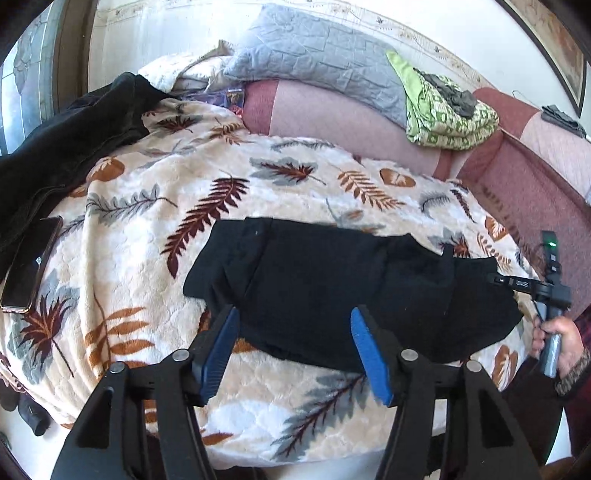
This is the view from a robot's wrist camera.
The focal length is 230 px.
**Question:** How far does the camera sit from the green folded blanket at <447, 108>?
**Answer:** Depth: 53.3 cm.

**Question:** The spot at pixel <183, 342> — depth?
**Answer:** I'd say 16.9 cm.

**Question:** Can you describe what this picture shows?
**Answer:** A black garment lies on a leaf-patterned blanket in front of a pink sofa, with two black and blue gripper jaws in the foreground and a hand holding a black device at the right.

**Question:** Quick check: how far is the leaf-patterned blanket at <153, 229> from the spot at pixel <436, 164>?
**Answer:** Roughly 88.8 cm.

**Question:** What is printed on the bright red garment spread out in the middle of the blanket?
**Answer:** The garment in the middle of the blanket is black, not red, and no print is visible on it.

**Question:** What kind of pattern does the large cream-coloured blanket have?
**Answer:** It has a pattern of scattered leaves in brown, rust and grey.

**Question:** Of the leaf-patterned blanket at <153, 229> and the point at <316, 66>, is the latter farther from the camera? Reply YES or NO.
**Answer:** YES

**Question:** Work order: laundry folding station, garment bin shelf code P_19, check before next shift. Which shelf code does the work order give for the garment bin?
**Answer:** The work order gives shelf code P_19.

